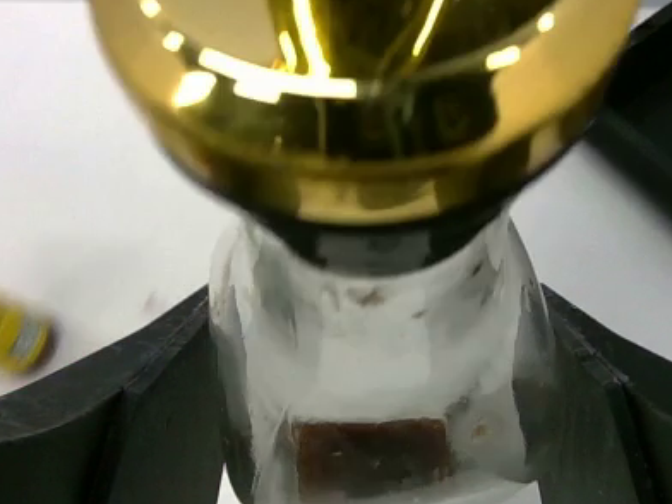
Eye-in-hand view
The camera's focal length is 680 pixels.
<question>So is the surface at <564, 323> further from the camera than 30 centimetres, would you say?</question>
<answer>No</answer>
<question>From the camera's point of view, how much farther is the surface at <585, 266> than the surface at <282, 174>? Give it in centimeters.</question>
<answer>35</answer>
<question>Camera distance of the surface at <395, 129>? Give it in centimeters.</question>
<answer>6</answer>
<question>So how far away from us is the surface at <62, 408> in this picture? Give it in centimeters.</question>
<answer>8</answer>
<question>Tell me how far into the scene the surface at <462, 55> sits, measured from the camera. Give it in centimeters.</question>
<answer>7</answer>
<question>Is the camera more than 4 centimetres away from the surface at <302, 182>?</question>
<answer>Yes</answer>
<question>need distance the surface at <395, 129> to the surface at <585, 266>
Give it in centimeters.</question>
<answer>38</answer>
